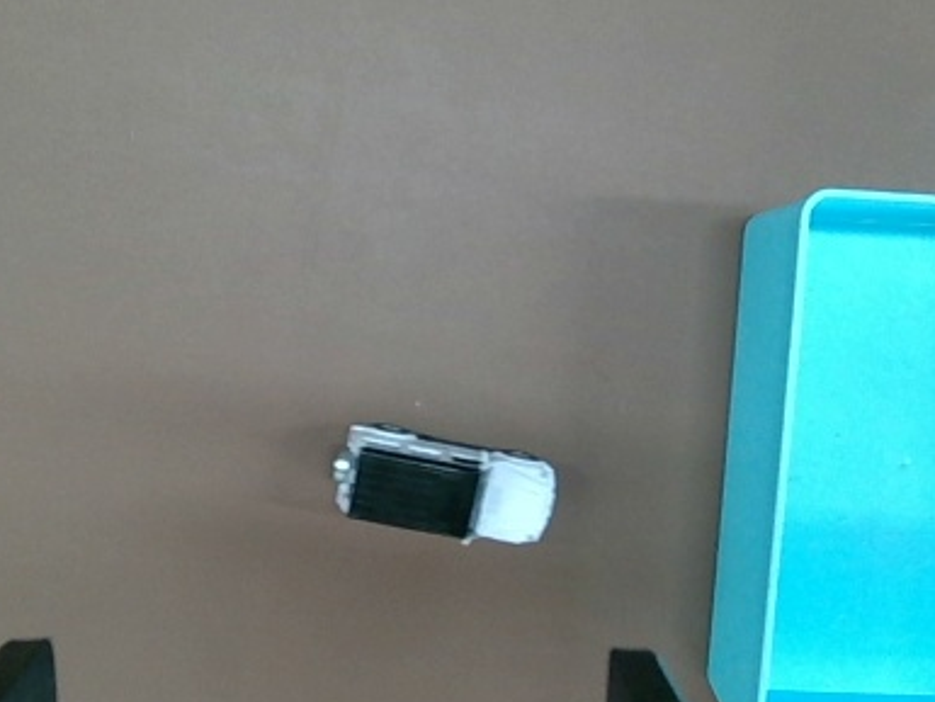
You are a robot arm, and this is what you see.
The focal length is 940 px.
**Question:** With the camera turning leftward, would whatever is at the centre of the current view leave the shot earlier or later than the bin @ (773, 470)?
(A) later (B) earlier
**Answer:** (A) later

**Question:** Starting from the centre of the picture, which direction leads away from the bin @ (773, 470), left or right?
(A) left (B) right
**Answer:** (A) left

